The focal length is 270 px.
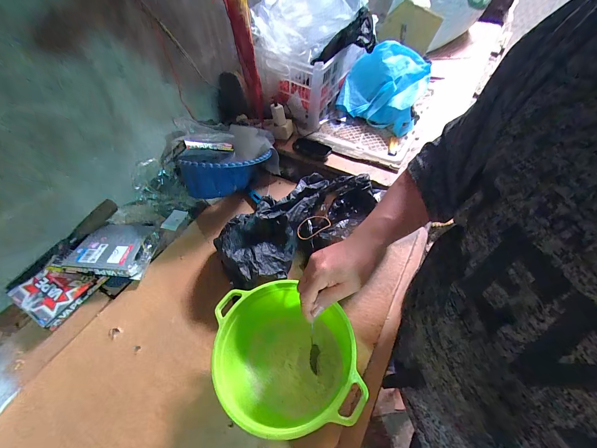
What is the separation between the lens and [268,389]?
434mm

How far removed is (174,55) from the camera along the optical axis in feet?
2.135

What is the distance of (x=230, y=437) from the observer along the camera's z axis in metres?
0.413

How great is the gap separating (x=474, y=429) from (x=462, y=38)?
4.514ft

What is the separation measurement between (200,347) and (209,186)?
366 millimetres

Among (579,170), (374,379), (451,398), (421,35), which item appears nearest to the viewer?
(579,170)

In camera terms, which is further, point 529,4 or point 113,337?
point 529,4

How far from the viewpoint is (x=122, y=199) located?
680 millimetres

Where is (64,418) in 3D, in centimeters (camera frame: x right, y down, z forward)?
(-38.3, 31.8, 43.5)

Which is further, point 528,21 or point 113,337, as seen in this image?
point 528,21

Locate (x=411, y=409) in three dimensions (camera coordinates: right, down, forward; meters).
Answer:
(0.207, 0.340, 0.486)

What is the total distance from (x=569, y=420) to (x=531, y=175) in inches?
7.36

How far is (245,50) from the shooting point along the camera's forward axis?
2.261ft

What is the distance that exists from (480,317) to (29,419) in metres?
0.682

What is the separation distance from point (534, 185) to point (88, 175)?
2.518ft

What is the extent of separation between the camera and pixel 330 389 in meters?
0.415

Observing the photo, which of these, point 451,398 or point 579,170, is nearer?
point 579,170

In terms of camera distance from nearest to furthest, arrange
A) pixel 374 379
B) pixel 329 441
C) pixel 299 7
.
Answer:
pixel 329 441 → pixel 374 379 → pixel 299 7

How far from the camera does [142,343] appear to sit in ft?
1.655

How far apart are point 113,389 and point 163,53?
710 mm

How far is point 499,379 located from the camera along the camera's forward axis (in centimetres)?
24.4

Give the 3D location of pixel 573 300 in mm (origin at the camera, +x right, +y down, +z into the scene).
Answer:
(185, 51, 179)

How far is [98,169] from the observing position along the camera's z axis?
1.994 feet
